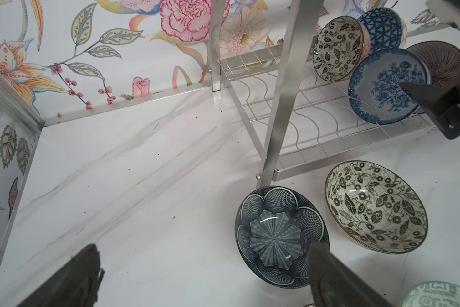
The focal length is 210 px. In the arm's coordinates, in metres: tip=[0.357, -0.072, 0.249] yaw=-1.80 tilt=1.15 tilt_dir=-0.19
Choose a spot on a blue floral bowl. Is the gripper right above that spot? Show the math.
Blue floral bowl: at (278, 225)
Spot straight below the gripper: (219, 299)
Gap right in the picture ≈ 0.093 m
Gap up in the picture ≈ 0.081 m
Picture right, in the arm's axes = (cos(yaw), sin(yaw)) = (cos(-1.80), sin(-1.80)) = (-0.227, -0.974)
Picture up, in the arm's axes = (-sin(yaw), cos(yaw)) = (0.974, -0.227)
Move = gap right × picture right + gap up × picture up = 0.093 × (-0.227, -0.974) + 0.081 × (0.974, -0.227) = (0.058, -0.109) m
New position = tip + move = (0.357, -0.072) + (0.058, -0.109) = (0.415, -0.181) m
Distance to move = √(0.058² + (-0.109)²) = 0.123 m
Lined up (within 0.02 m)? 0.123 ≥ 0.02, so no
